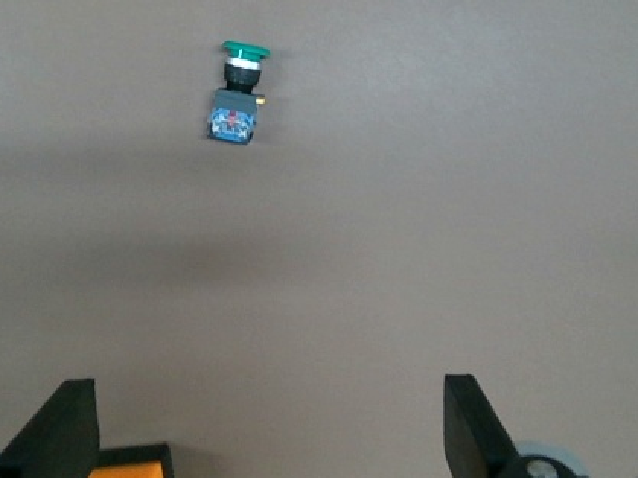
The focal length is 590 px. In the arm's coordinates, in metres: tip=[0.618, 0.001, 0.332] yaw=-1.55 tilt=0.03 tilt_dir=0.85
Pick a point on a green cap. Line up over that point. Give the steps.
Green cap: pixel (247, 52)
Spot straight below the gripper: (301, 204)
Error right in the image: about -0.039 m
Error up in the image: about 0.125 m
Image right, in the arm's axes = (cos(yaw), sin(yaw)) = (cos(-1.55), sin(-1.55)) = (0.021, -1.000)
Image up, in the arm's axes = (-sin(yaw), cos(yaw)) = (1.000, 0.021)
Move = error right * image right + error up * image up = -0.039 * (0.021, -1.000) + 0.125 * (1.000, 0.021) = (0.124, 0.042) m
Target = tip + move = (0.618, 0.001) + (0.124, 0.042) = (0.742, 0.043) m
Length of the move = sqrt(0.124^2 + 0.042^2) = 0.131 m
Lined up to begin with (within 0.02 m)? 0.131 >= 0.02, so no
